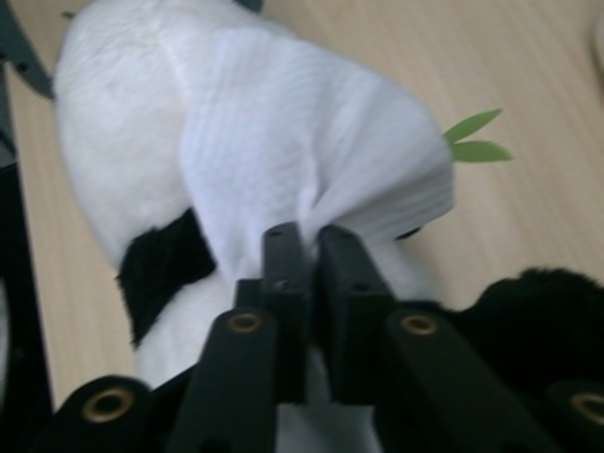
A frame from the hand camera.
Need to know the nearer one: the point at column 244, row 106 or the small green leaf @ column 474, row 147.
point at column 244, row 106
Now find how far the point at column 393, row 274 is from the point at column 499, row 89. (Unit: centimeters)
20.5
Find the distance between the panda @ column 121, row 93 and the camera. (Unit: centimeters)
13.3
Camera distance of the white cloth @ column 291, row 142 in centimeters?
11.0
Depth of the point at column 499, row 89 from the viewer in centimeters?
27.5
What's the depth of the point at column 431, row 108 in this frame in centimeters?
27.2
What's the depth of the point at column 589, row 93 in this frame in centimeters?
27.4
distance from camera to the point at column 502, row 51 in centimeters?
28.4
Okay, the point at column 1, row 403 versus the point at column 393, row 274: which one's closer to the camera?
point at column 393, row 274
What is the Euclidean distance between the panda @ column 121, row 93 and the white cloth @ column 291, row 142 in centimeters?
6.6
